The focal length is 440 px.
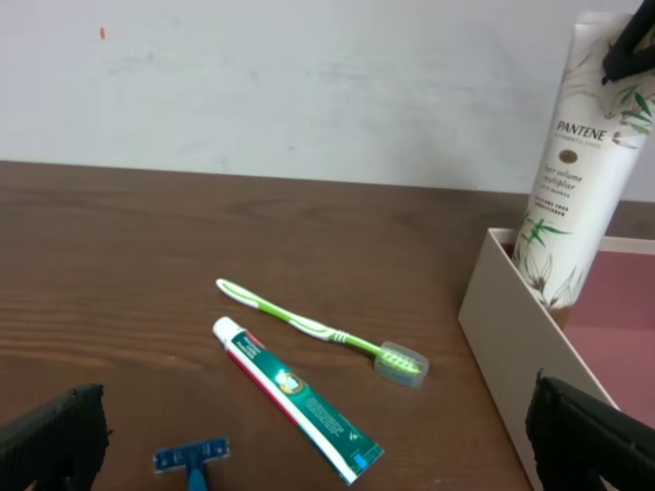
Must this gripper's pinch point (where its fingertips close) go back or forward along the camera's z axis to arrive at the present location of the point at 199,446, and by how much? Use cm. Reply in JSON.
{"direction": "forward", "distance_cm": 16.4}

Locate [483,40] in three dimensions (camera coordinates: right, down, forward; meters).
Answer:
(0.187, -0.246, 0.537)

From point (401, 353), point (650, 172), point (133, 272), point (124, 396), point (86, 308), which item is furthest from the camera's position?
point (650, 172)

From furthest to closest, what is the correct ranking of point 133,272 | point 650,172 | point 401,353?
point 650,172
point 133,272
point 401,353

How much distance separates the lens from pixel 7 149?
0.558 metres

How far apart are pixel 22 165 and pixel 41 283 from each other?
27.8 centimetres

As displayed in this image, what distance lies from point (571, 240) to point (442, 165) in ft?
1.183

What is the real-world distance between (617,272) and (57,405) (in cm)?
42.0

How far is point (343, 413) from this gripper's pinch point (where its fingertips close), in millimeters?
216

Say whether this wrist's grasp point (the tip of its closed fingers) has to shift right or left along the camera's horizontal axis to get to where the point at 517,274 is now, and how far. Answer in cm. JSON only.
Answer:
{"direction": "right", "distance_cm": 12.8}

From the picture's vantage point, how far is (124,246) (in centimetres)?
43.0

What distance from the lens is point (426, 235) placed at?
0.519 metres

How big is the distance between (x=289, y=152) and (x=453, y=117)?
0.220m

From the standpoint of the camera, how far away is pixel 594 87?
0.258 m

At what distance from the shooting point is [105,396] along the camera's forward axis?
0.284m

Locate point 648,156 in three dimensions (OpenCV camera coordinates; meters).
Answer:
(0.458, -0.127, 0.647)

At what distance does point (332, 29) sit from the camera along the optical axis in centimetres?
51.6

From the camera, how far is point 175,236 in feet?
1.495

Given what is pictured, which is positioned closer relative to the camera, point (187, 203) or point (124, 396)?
point (124, 396)

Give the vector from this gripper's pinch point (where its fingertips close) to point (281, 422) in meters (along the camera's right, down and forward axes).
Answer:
(-0.024, 0.080, 0.189)

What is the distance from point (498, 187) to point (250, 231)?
37.9cm

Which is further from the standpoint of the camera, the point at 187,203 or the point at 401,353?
the point at 187,203

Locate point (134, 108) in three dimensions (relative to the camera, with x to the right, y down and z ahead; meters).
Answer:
(-0.243, -0.172, 0.545)

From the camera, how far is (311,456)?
267 mm

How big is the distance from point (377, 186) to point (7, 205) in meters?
0.451

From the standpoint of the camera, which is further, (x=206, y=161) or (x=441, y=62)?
(x=206, y=161)

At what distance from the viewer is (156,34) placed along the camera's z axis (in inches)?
19.76
